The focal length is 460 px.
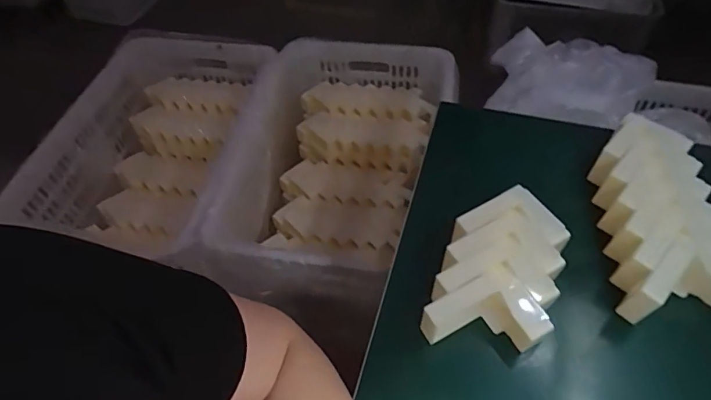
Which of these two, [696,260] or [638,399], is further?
[638,399]

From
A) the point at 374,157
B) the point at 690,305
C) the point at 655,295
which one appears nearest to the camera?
the point at 655,295

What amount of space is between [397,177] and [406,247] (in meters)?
0.264

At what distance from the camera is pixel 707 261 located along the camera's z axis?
427 millimetres

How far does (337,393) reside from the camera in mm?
370

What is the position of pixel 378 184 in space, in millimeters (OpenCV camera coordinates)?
(48, -33, 947)

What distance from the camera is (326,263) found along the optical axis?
66.8cm

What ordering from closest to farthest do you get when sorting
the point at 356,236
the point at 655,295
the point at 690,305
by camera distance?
the point at 655,295, the point at 690,305, the point at 356,236

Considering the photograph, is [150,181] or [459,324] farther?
[150,181]

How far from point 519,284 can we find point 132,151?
0.907m

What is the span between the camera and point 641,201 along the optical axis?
18.32 inches

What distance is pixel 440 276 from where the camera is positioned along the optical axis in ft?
1.414

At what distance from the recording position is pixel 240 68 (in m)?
1.027

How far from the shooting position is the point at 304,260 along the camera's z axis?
2.204 ft

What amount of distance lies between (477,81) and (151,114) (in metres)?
1.380

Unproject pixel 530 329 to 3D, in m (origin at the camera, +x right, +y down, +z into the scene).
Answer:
(0.158, 0.117, 0.412)

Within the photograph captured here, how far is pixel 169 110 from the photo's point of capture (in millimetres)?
1038

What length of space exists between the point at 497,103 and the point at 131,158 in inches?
31.06

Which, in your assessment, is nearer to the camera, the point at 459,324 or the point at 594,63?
the point at 459,324

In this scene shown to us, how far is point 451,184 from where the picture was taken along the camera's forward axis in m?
0.687

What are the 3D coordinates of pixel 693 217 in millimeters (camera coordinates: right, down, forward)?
(336, 18, 452)

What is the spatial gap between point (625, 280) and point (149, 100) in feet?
3.231

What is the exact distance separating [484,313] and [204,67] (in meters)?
0.866
